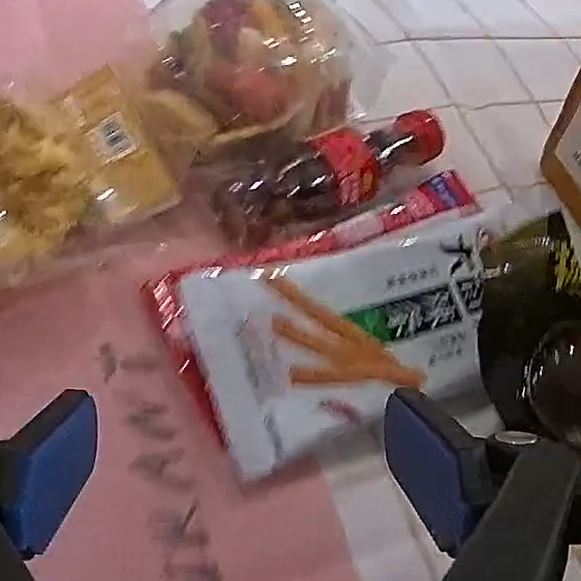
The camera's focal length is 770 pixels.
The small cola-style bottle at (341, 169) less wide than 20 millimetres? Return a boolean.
false
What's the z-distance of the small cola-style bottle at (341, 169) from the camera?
27.5 centimetres from the camera.
